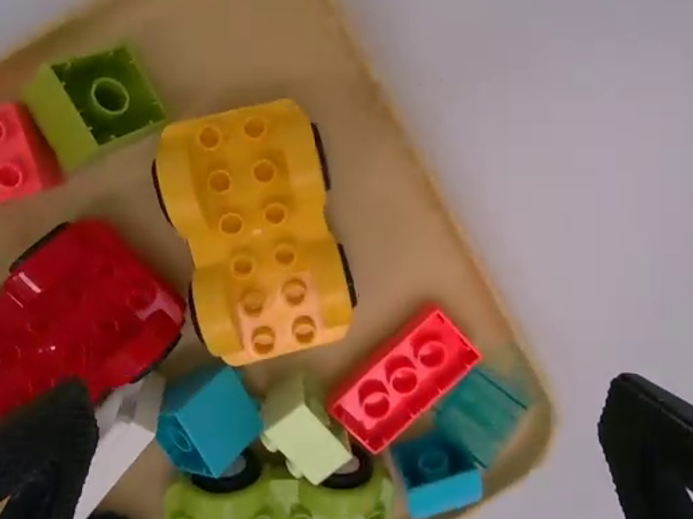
Q1. Does a 0.02 m opening suffice to grasp the longer red block near (404, 379) across its width? Answer yes or no.
A1. No

Q2. Does a 0.01 m opening suffice to grasp the pale green block near (306, 425) across its width? Answer yes or no.
A2. No

Q3. Work out how far the pale green block near (306, 425) is from the longer red block near (404, 379). [meters]
A3. 0.048 m

Q4. longest dimension the longer red block near (404, 379)
[meters]
A4. 0.064 m

Q5. Figure out the length of the pale green block near (306, 425). [meters]
A5. 0.041 m

Q6. Tell me how far into the scene the longer red block near (404, 379) sits, measured from the camera. [meters]
A6. 0.228 m

Q7. Find the distance between the tan tray near (242, 10) and the pale desk near (621, 157). [meters]
A7. 0.178 m

